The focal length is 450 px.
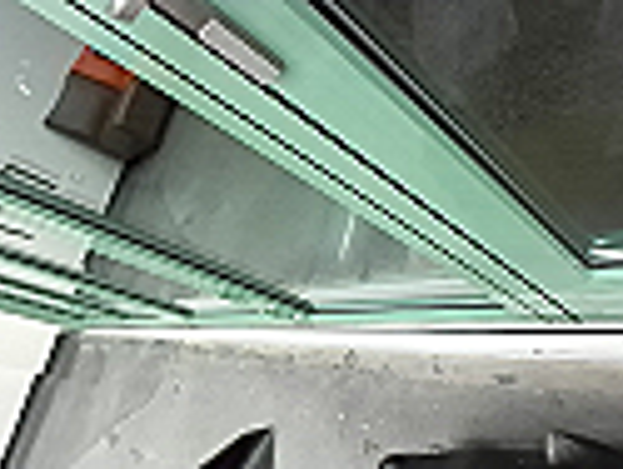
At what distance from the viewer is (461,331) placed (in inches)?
48.62

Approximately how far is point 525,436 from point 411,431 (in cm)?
32.7

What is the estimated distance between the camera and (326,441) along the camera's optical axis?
1.456 m

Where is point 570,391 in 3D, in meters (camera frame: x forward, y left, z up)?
(0.969, -0.586, -0.356)

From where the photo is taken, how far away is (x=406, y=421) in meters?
1.261

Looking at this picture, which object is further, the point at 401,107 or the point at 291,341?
the point at 291,341

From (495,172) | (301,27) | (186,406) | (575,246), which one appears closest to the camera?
(301,27)

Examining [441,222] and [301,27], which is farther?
[441,222]

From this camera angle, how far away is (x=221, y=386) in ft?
6.818

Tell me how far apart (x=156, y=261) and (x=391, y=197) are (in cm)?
88.7

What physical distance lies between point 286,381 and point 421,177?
1355mm

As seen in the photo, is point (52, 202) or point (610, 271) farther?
point (52, 202)

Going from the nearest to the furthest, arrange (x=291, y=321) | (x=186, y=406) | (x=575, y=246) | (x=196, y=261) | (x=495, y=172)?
(x=495, y=172), (x=575, y=246), (x=196, y=261), (x=291, y=321), (x=186, y=406)

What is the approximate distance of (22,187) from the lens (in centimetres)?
111.9

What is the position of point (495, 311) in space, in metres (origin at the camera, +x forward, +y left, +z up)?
(1.096, -0.464, -0.195)

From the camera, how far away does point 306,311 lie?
5.419 ft

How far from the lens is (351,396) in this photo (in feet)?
4.776

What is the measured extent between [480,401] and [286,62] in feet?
3.312

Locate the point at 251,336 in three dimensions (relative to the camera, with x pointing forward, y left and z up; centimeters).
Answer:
(206.7, 26.4, -46.2)

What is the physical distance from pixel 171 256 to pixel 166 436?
52.17 inches

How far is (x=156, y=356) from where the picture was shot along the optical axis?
2.752m

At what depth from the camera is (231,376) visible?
2.050 m

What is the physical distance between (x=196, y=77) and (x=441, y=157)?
0.942 ft
